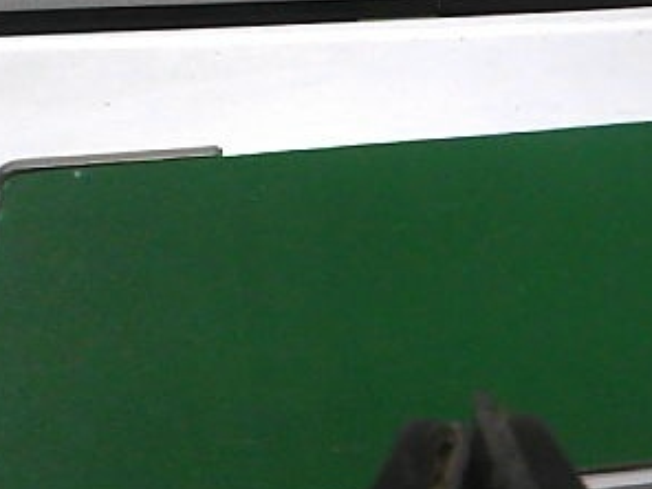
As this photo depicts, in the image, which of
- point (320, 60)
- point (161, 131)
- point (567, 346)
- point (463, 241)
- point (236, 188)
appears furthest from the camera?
point (320, 60)

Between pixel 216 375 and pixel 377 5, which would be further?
pixel 377 5

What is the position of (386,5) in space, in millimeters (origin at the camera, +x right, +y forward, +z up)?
(32, 579, 128)

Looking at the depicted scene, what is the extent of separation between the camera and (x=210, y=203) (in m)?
0.38

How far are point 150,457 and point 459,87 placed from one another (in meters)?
0.29

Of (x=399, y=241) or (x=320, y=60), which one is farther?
(x=320, y=60)

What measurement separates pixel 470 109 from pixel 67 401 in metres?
0.27

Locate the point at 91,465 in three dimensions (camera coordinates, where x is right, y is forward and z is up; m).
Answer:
(-0.063, 0.307, -0.060)

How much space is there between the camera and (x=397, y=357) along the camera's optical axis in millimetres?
327

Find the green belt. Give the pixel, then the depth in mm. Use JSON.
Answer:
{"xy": [595, 291], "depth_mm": 340}

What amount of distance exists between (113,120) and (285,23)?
11.2 centimetres

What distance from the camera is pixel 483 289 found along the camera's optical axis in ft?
1.13

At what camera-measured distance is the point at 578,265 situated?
1.144ft

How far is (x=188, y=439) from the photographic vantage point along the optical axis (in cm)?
31.1

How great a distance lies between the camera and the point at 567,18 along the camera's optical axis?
571 millimetres

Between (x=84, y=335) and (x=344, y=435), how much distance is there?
89 millimetres

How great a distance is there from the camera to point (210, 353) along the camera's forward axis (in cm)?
33.4

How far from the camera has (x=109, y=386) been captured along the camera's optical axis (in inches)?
12.88
